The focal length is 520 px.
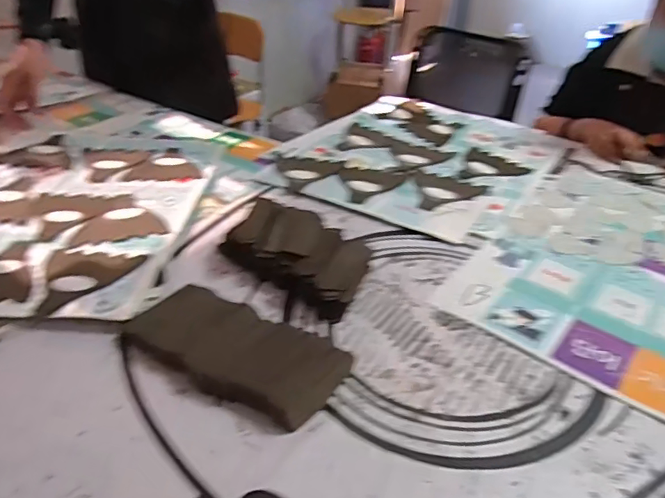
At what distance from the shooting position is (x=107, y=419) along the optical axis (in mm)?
502

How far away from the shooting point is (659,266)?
0.70m

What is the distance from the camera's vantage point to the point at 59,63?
133.7cm

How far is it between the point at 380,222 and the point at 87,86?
34.53 inches

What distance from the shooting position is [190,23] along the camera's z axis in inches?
47.89

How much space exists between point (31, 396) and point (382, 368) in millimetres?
354

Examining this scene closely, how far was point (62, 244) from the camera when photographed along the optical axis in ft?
2.35

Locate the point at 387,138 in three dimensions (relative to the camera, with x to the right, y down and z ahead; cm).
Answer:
(10.9, -22.0, 104.8)

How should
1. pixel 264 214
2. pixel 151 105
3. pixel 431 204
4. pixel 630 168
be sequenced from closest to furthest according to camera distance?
pixel 264 214
pixel 431 204
pixel 630 168
pixel 151 105

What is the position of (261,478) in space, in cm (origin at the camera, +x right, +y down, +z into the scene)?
(-6.2, 19.9, 45.5)

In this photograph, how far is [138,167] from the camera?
0.91 meters

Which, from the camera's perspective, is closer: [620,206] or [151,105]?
[620,206]

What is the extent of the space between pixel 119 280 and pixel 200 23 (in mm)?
810

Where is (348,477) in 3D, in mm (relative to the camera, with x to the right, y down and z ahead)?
(14, 199, 456)

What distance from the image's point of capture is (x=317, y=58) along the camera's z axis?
2.80m

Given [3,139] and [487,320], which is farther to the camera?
[3,139]

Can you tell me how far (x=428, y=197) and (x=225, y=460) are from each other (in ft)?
1.75

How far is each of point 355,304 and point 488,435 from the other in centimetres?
21.8

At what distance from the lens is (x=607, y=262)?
0.72m

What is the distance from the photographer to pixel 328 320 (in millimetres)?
622

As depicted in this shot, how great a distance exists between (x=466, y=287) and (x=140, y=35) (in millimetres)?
965

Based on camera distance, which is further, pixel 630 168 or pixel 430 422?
pixel 630 168

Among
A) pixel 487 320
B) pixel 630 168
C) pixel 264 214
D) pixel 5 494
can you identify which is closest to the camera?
pixel 5 494
